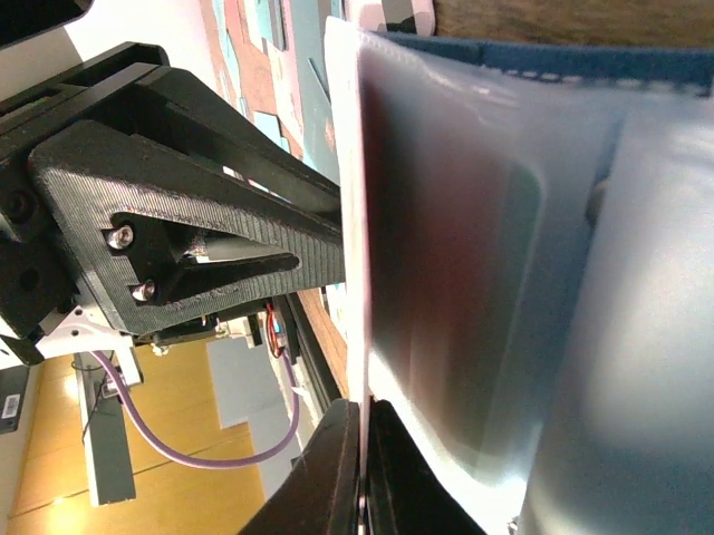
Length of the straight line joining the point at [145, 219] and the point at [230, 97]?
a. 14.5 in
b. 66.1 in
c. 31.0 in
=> a.
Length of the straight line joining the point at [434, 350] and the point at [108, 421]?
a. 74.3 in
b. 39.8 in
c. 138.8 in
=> b.
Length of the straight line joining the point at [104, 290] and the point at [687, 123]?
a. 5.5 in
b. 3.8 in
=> a.
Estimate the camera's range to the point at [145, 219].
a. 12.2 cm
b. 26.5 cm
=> a.
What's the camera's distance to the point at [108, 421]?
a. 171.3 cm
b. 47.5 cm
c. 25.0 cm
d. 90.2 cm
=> d.
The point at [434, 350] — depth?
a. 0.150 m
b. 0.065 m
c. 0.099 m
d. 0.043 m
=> c.
